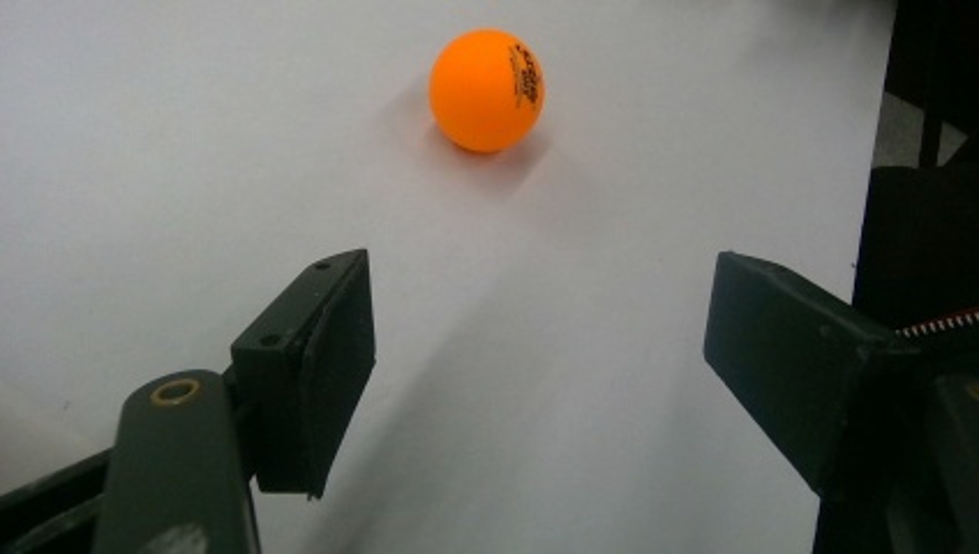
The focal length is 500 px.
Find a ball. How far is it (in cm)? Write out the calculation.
Position in the image: (486, 91)
Edge pixels: (428, 91), (543, 91)
Apparent span = 543 - 428 = 115 px
Physical span: about 3.8 cm
Distance from the camera = focal length * physical span / apparent span = 500 * 3.8 / 115 = 16.5 cm
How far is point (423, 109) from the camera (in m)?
0.194
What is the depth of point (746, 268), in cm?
9.0
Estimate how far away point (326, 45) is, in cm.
20.3
